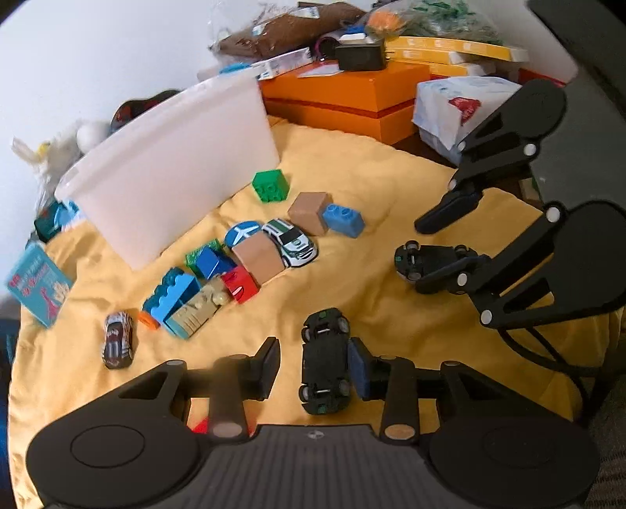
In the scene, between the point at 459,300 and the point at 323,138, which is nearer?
the point at 459,300

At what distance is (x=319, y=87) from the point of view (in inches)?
14.08

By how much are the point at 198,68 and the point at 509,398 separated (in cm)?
85.7

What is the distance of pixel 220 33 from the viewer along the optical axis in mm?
463

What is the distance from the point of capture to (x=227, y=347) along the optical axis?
0.644 feet

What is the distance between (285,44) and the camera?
41.3 centimetres

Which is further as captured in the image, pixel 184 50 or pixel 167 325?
pixel 184 50

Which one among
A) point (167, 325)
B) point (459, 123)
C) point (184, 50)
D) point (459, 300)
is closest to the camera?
point (459, 300)

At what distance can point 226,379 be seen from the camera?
82 mm

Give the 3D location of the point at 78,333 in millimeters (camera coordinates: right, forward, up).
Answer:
(-256, 239, -63)

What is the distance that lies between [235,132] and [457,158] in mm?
246

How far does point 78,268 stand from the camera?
324 millimetres

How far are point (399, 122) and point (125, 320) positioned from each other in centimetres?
39.2

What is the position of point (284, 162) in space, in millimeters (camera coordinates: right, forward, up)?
(-35, 352, 145)

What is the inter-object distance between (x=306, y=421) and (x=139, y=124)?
42.6 cm

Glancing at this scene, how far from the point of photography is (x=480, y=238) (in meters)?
0.199

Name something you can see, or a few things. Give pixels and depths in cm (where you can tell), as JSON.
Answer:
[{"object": "teal card box", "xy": [37, 288]}, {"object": "small blue brick", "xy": [343, 220], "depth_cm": 22.5}, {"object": "white bin", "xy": [172, 172], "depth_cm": 26.3}, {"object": "black toy car", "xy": [324, 372], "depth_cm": 13.9}, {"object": "brown cube", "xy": [258, 257], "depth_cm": 21.5}, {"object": "striped toy car", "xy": [117, 345], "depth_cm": 20.5}]

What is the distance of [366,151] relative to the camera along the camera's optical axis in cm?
31.2
